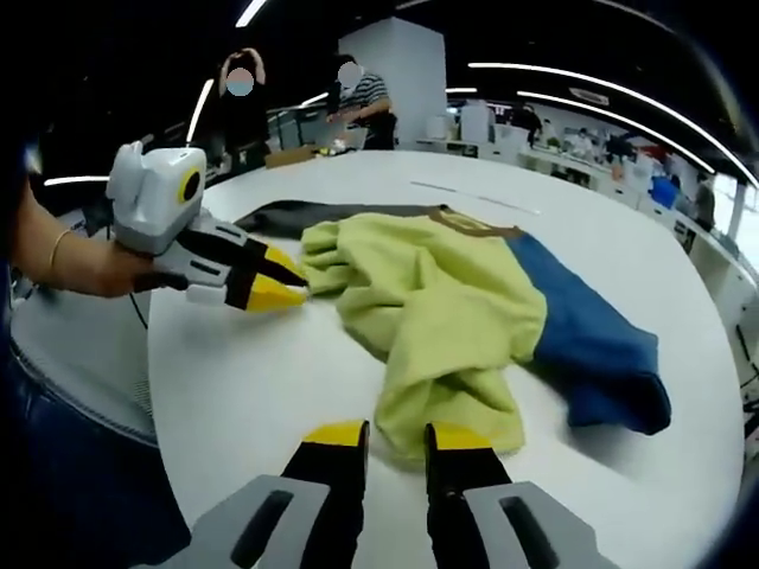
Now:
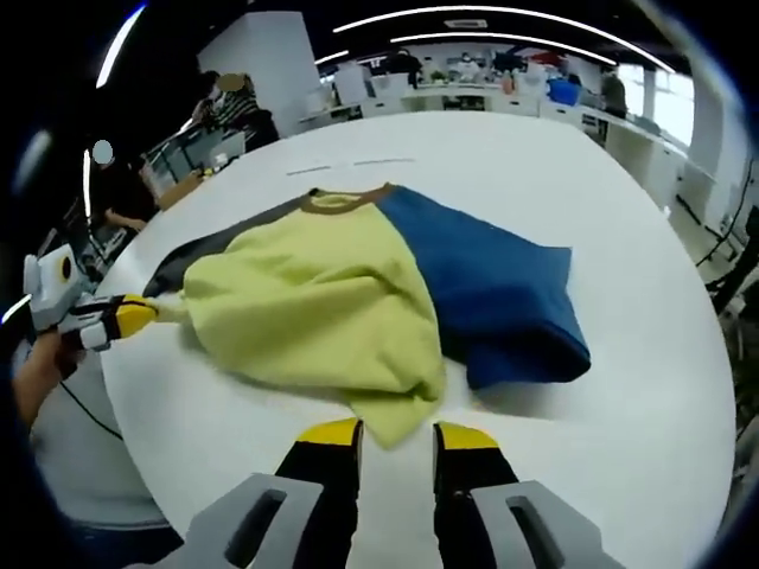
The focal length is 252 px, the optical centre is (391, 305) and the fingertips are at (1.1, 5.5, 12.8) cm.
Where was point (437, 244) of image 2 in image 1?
[556, 293]
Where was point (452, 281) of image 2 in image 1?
[572, 326]
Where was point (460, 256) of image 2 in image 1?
[576, 309]
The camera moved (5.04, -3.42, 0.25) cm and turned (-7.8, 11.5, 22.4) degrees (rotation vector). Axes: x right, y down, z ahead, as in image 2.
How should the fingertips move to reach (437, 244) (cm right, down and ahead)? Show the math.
Match in image 1: (556, 293)
Lens distortion: too large to triangulate
Depth ≈ 20.4 cm
Right of the camera ≈ 3.8 cm
Down from the camera ≈ -5.1 cm
From the fingertips = (right, down, depth) - fingertips = (3.8, -5.1, 20.4) - (1.1, 5.5, 12.8) = (2.7, -10.6, 7.6) cm
Would closing now pinch that exact spot? no
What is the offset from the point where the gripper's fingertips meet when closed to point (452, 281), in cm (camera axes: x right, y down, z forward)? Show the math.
Match in image 1: (572, 326)
Lens distortion: too large to triangulate
Depth ≈ 17.1 cm
Right of the camera = (x - centre x) × depth / focal length = (452 - 391) × 17.1 / 252 = 4.1 cm
Down from the camera = (y - centre y) × depth / focal length = (281 - 305) × 17.1 / 252 = -1.6 cm
From the fingertips = (right, down, depth) - fingertips = (4.1, -1.6, 17.1) - (1.1, 5.5, 12.8) = (3.0, -7.1, 4.3) cm
Would closing now pinch that exact spot? no
